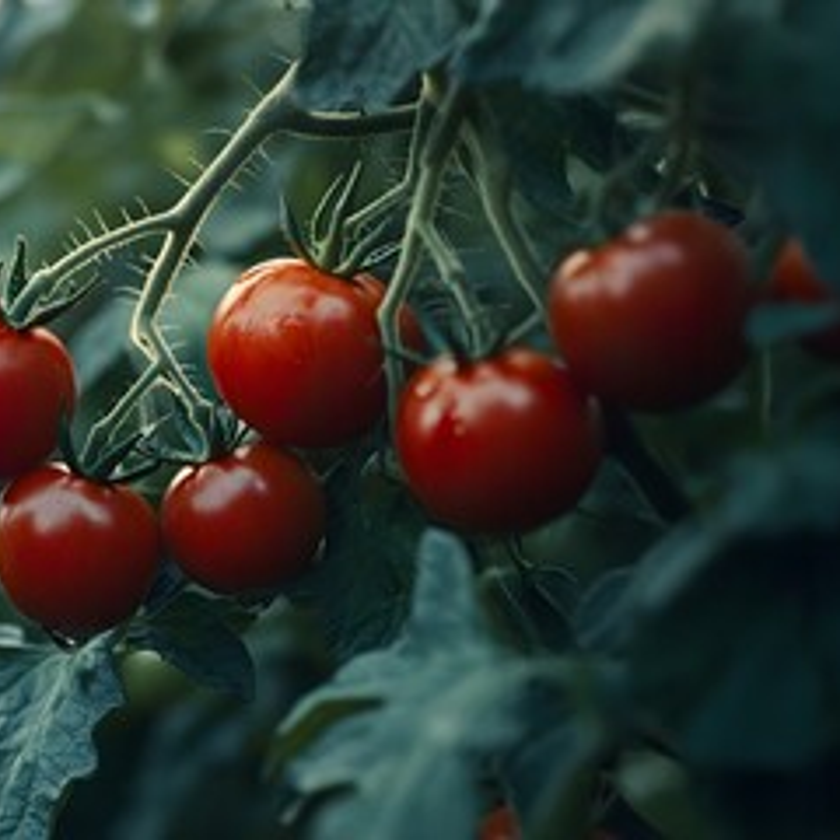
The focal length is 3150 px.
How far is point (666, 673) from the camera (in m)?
0.458
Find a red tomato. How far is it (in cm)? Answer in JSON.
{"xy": [302, 351], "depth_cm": 52.3}
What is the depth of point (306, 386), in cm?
52.4
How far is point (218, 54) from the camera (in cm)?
84.7
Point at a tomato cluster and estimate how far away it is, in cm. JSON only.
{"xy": [327, 400], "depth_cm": 52.5}
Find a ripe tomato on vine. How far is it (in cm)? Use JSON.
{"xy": [498, 439], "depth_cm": 48.7}
